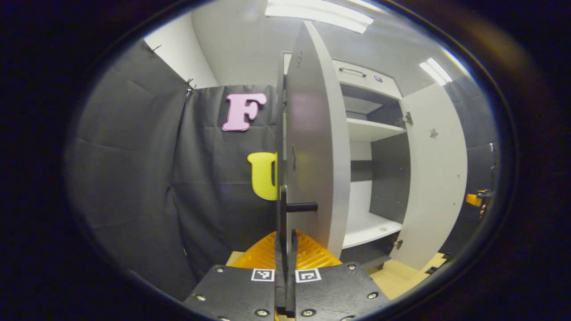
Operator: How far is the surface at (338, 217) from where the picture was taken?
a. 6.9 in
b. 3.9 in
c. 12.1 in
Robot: b. 3.9 in
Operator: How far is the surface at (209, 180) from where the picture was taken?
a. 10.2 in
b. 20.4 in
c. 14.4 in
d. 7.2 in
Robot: b. 20.4 in
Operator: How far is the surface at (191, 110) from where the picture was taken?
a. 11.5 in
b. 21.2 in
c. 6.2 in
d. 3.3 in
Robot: b. 21.2 in
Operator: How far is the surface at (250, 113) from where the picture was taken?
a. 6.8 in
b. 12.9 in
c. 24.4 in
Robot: c. 24.4 in
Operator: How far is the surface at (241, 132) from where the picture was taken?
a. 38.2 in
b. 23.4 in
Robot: b. 23.4 in
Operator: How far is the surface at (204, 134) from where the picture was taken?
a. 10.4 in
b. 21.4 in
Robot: b. 21.4 in
